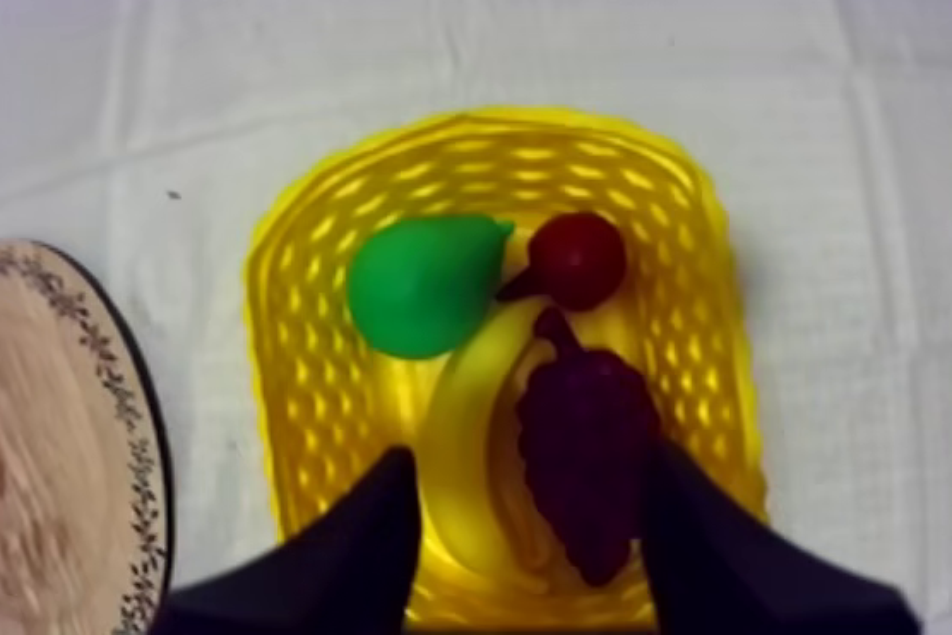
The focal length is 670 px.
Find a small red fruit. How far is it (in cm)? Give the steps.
Pixel: (576, 259)
Edges: (528, 254), (623, 267)
Apparent size = √((623 − 528)² + (267 − 254)²) = 96 px
True size ≈ 4.4 cm
Depth = focal length × true size ÷ apparent size = 670 × 4.4 ÷ 96 = 30.7 cm
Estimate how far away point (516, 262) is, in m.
0.319
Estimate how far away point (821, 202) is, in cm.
34.3
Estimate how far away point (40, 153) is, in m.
0.349
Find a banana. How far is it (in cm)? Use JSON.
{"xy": [466, 439], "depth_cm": 30.3}
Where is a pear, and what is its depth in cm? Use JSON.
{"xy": [422, 286], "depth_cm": 27.8}
